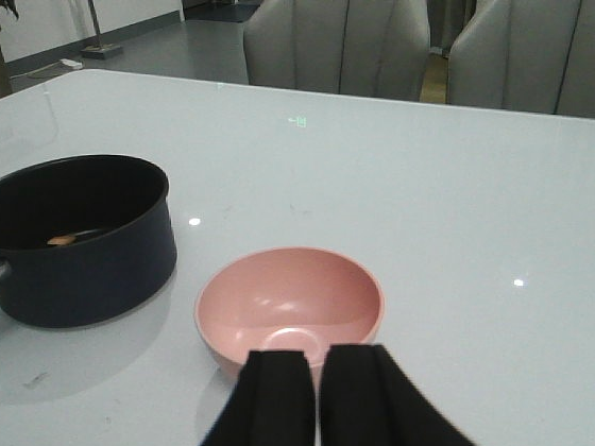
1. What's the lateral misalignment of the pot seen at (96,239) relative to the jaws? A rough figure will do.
16 centimeters left
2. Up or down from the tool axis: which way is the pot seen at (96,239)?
down
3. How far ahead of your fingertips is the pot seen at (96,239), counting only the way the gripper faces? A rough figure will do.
27 centimeters
